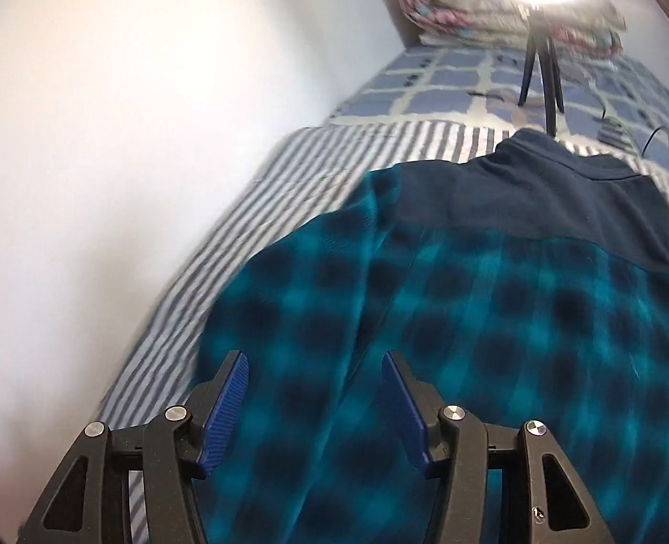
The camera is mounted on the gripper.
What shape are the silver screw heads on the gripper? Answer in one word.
Round
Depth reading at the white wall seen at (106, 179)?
approx. 10.5 inches
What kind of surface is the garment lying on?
A striped cloth
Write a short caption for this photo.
A robot gripper is held open above a checked garment laid out beside a pale wall.
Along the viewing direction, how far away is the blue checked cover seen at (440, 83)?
approx. 20.2 inches
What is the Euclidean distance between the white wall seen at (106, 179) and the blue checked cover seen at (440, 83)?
approx. 25.0 inches
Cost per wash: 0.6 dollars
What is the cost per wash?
0.6 dollars
